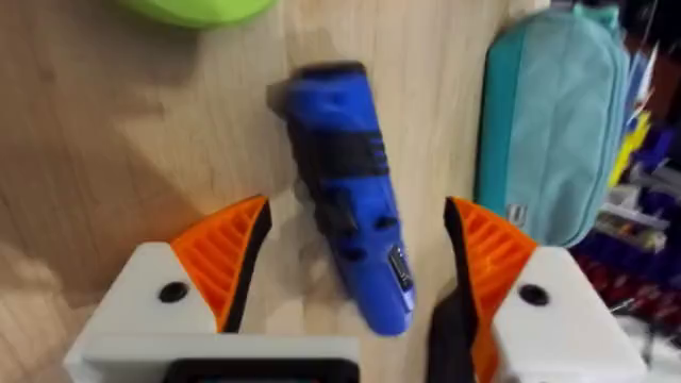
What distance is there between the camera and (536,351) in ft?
0.40

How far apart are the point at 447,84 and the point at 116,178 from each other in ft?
0.73

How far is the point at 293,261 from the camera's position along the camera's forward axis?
0.23 m

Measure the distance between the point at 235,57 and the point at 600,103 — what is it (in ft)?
0.90

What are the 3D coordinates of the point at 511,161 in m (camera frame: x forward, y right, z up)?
(0.346, 0.147, 0.022)

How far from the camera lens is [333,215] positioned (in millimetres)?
198

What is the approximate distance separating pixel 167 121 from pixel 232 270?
0.222ft

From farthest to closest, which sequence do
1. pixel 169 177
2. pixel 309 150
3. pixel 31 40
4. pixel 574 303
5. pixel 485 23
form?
pixel 485 23
pixel 309 150
pixel 169 177
pixel 574 303
pixel 31 40

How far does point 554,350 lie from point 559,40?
241 millimetres

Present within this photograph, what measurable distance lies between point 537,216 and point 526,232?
0.088ft

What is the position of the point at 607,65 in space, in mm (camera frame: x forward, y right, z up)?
(280, 189, 87)

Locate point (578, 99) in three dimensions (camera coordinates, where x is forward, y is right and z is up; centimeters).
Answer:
(29.7, 17.8, 6.6)

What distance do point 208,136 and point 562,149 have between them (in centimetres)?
28.6

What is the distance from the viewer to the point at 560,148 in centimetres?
32.3

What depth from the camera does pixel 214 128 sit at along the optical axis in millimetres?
167

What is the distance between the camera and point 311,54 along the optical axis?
0.19 meters

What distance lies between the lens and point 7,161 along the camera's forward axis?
12.1cm

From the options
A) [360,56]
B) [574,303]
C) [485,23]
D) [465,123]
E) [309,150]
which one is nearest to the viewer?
[574,303]

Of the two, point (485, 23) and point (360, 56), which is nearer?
point (360, 56)

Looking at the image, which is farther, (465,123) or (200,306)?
(465,123)

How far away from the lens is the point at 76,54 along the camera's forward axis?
0.405 feet

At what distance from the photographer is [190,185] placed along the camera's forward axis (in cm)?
16.9

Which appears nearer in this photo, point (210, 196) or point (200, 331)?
point (200, 331)
